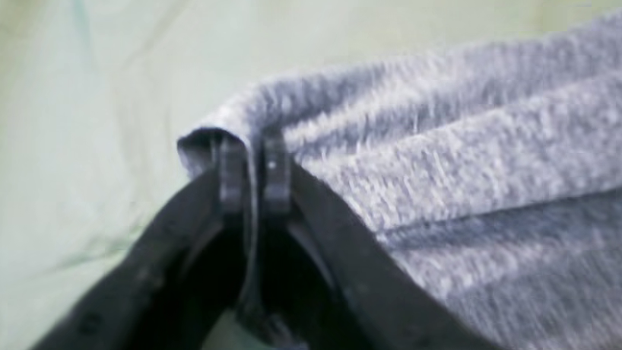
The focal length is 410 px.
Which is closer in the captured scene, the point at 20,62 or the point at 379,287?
the point at 379,287

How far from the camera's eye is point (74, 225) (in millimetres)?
193

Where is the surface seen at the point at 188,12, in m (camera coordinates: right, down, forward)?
(-0.074, -0.097, 0.243)

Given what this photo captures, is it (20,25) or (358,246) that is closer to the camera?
(358,246)

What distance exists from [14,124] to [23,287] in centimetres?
9.6

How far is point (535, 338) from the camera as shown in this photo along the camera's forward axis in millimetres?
159

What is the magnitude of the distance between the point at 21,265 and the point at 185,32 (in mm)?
155

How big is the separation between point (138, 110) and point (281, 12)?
9.9 cm

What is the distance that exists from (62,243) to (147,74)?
0.103 meters

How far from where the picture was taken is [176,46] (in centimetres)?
23.4

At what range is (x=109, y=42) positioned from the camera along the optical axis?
23.8cm

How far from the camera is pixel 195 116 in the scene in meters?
0.214

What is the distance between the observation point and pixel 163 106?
0.218 metres

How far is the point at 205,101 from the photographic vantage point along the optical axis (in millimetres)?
217

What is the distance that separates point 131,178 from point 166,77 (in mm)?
62

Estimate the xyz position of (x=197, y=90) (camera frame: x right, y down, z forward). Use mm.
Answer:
(-62, -46, 221)

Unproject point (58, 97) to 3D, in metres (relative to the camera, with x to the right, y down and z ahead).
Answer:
(-0.146, -0.045, 0.224)

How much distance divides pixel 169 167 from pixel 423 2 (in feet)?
0.538

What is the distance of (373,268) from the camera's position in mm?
72

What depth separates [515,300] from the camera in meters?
0.163

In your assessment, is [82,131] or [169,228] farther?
[82,131]
